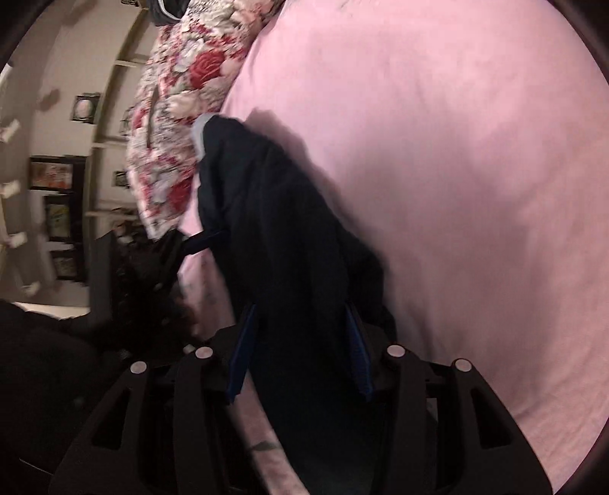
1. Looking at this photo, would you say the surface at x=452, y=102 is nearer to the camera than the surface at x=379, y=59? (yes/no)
yes
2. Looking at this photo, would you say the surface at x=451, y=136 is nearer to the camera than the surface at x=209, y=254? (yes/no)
yes
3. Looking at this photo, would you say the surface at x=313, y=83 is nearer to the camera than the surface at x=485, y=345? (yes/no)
no
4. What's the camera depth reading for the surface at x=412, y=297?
It's roughly 10.5cm from the lens.
